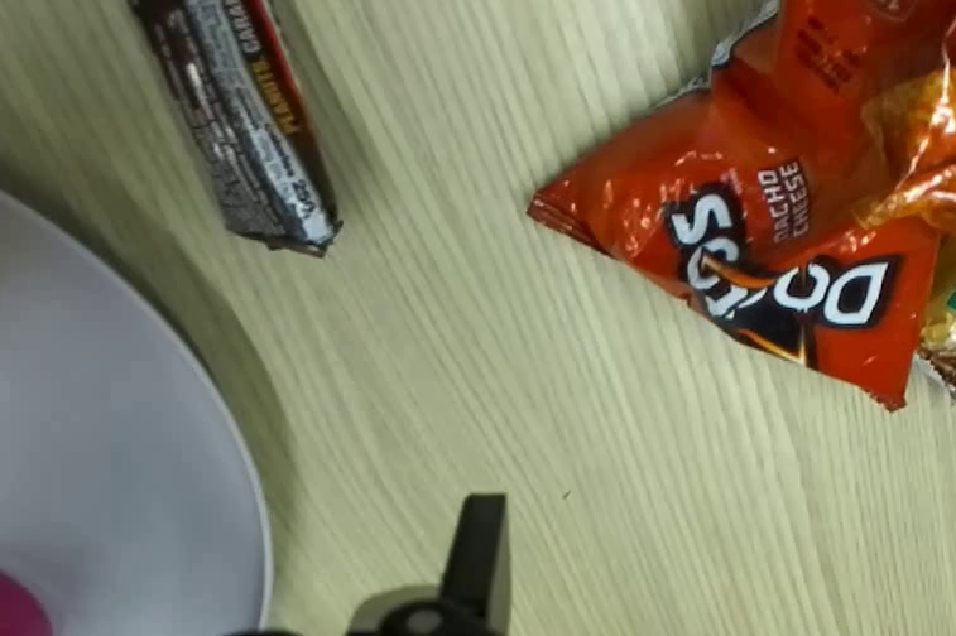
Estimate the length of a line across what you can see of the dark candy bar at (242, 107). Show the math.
Physical size ≈ 3.2 cm
Endpoints: (188, 131), (297, 84)
Size in pixels = sqrt((297 - 188)^2 + (131 - 84)^2) = 119 px
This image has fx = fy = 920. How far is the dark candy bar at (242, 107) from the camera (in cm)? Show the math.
Distance = focal length * physical size / size in pixels = 920 * 3.2 / 119 = 24.7 cm
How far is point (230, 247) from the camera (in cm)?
27.4
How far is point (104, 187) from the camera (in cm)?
26.1
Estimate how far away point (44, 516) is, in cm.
29.5
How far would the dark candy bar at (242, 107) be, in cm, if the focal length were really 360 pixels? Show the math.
Distance = focal length * physical size / size in pixels = 360 * 3.2 / 119 = 9.7 cm
